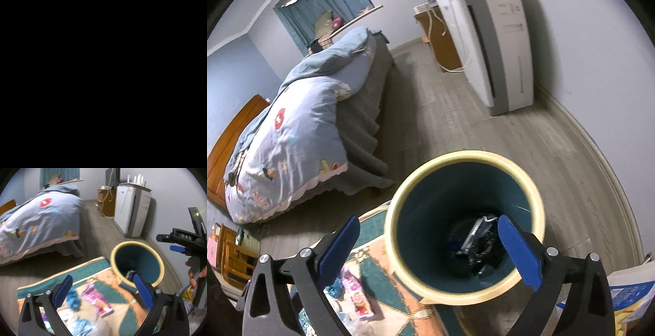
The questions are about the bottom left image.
Find the distance between the bed at 39,219 and the camera.
1. 29 cm
2. 55 cm
1.
Which is nearer in depth, the rug at 90,270 or the wooden cabinet at 107,201?
1. the wooden cabinet
2. the rug
2.
What's the range from the camera to the point at 133,313?
1. 20 cm
2. 37 cm
1.
What's the depth to the point at 71,265?
1. 60 cm
2. 37 cm
3. 23 cm
4. 14 cm
1.
